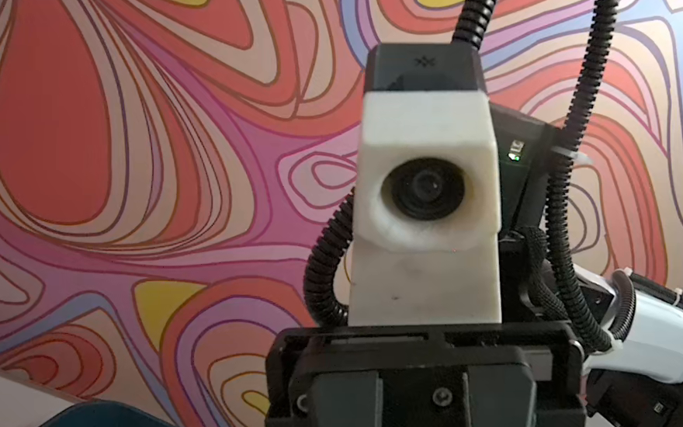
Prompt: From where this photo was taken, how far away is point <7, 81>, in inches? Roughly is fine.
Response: 29 in.

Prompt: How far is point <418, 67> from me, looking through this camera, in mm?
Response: 138 mm.

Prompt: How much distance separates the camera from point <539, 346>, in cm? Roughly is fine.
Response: 17 cm.

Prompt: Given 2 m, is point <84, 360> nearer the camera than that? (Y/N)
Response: Y.

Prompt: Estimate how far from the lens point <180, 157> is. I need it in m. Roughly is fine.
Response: 0.72 m.

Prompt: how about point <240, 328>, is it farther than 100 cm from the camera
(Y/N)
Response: N.

